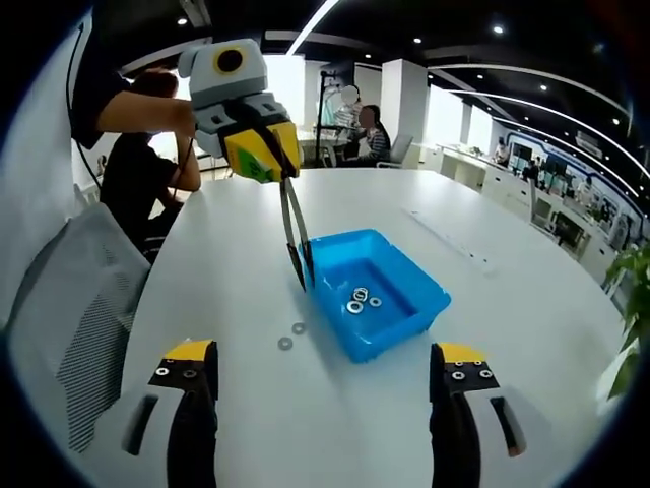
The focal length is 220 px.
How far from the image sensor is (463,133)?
4.387 meters

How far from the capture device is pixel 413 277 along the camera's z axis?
251 millimetres

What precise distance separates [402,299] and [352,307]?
69mm

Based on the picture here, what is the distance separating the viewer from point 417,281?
0.806 ft

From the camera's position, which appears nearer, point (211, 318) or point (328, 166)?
point (211, 318)

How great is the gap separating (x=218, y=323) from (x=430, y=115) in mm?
5500

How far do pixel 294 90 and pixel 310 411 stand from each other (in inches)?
178.49

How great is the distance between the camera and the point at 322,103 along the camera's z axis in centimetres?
166.9

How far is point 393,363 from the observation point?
0.192 meters

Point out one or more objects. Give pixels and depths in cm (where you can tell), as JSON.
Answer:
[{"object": "tweezers", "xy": [303, 232]}, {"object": "container", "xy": [406, 310], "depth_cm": 25.2}]

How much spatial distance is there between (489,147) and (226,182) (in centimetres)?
699.9

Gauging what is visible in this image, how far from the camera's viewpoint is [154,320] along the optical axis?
203 mm

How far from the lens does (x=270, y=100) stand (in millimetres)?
158

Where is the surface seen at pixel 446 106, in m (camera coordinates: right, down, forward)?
(3.025, -3.592, 3.893)

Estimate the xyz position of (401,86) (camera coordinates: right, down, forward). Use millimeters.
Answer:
(1450, -3118, 3080)

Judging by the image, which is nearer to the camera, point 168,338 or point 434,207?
point 168,338

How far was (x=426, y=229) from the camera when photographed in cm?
45.0

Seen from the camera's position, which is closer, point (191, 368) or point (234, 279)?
point (191, 368)
